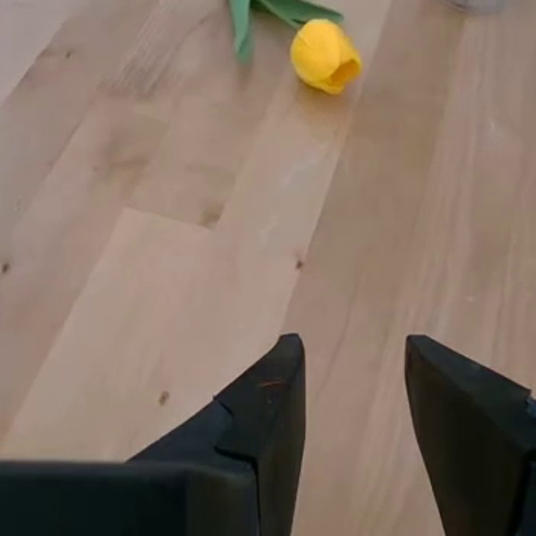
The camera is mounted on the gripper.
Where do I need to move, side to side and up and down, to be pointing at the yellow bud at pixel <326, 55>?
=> 0.2 cm to the left; 7.7 cm up
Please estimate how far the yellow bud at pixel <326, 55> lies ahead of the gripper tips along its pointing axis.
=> About 18.0 cm
